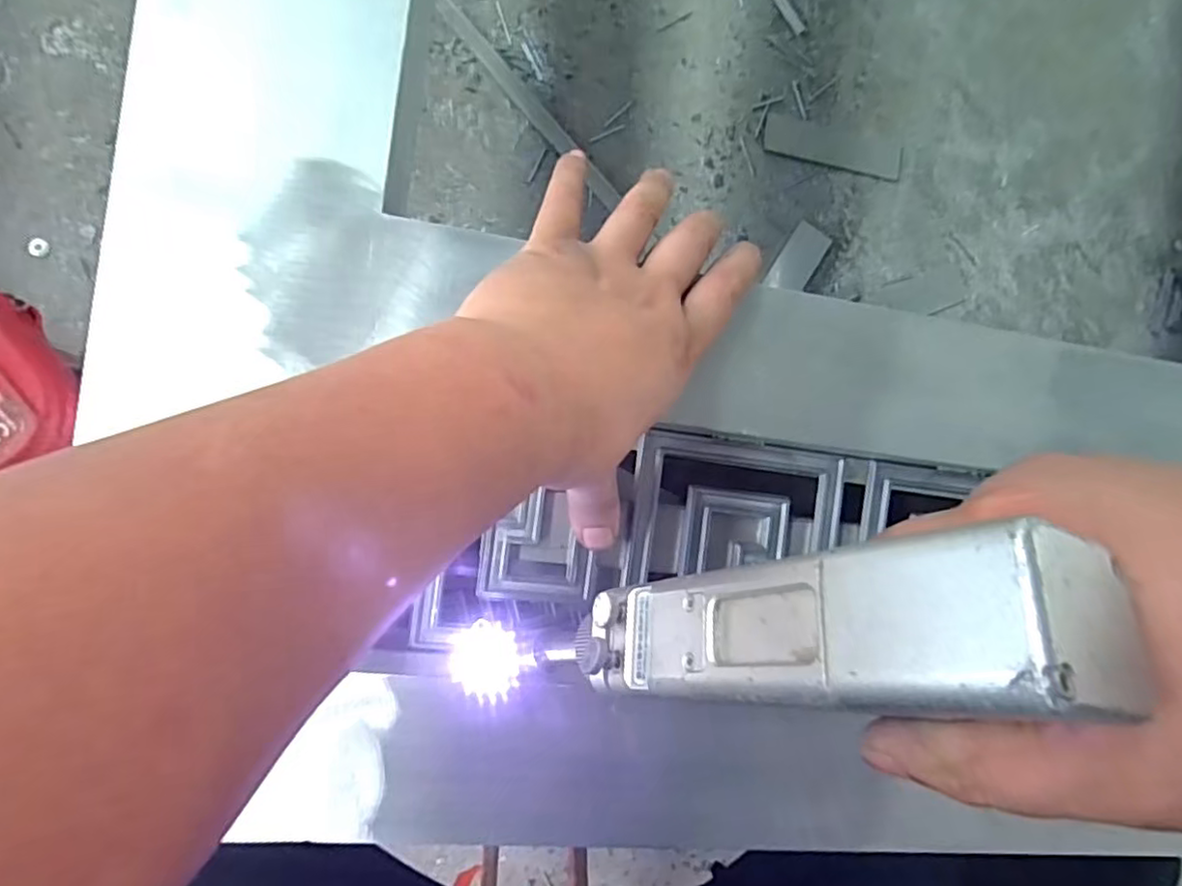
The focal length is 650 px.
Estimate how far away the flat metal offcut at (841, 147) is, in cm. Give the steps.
Opposite edges: (764, 129), (901, 162)
Actual span: about 18.7 cm
Span in the image = sqrt((901 - 764)^2 + (162 - 129)^2) = 141 px
Depth = focal length * actual span / span in the image = 650 * 18.7 / 141 = 86.2 cm
